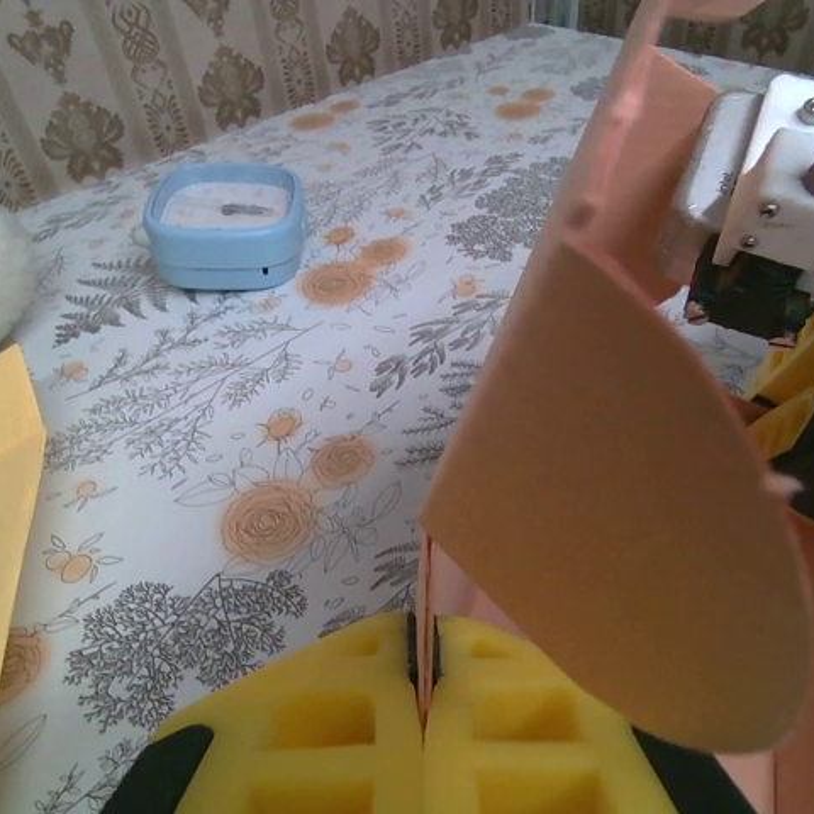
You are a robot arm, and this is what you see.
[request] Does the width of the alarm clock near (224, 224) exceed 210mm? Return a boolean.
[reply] false
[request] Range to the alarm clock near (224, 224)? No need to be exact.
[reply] 39cm
